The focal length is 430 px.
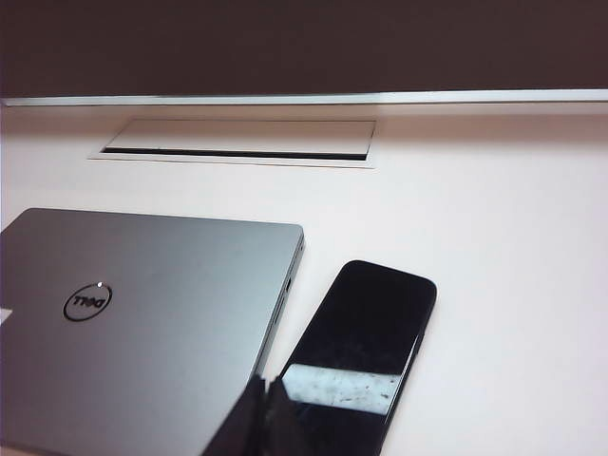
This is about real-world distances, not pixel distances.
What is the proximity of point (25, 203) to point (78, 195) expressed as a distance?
0.067 m

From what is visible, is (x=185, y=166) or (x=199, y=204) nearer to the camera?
(x=199, y=204)

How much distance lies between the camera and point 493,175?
45.6 centimetres

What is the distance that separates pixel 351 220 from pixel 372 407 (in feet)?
0.644

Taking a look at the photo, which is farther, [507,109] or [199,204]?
[507,109]

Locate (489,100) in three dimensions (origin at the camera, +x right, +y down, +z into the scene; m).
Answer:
(0.235, -0.165, 0.566)

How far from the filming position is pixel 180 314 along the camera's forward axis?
0.342 m

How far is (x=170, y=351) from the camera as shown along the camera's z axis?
1.044 ft

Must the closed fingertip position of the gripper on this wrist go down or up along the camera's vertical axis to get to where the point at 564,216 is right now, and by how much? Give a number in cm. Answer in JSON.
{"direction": "up", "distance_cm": 4.7}

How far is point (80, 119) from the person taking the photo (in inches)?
27.62

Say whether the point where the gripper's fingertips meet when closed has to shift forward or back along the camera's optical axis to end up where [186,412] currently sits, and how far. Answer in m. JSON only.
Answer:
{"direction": "forward", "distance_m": 0.185}

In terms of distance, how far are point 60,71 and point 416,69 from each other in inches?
21.50

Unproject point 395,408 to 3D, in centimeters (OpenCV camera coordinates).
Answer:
(5.6, 11.8, 28.1)

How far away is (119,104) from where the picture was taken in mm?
721

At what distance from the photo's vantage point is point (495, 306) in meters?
0.334

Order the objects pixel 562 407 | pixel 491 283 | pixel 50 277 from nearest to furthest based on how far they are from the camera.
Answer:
pixel 562 407, pixel 491 283, pixel 50 277

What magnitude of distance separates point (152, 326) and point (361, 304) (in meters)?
0.164

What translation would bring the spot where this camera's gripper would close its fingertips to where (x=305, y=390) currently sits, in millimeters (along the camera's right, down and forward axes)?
(6, 74, 196)

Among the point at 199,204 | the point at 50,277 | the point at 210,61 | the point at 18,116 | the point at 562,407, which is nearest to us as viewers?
the point at 562,407

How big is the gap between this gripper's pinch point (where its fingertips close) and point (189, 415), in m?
0.213

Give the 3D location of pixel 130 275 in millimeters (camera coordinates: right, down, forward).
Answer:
(-158, 43, 384)

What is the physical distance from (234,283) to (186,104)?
42.9 cm

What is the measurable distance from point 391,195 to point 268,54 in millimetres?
274

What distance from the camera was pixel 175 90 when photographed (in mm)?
659

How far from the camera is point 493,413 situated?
274 millimetres

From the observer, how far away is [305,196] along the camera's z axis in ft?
1.547

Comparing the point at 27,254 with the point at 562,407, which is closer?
the point at 562,407
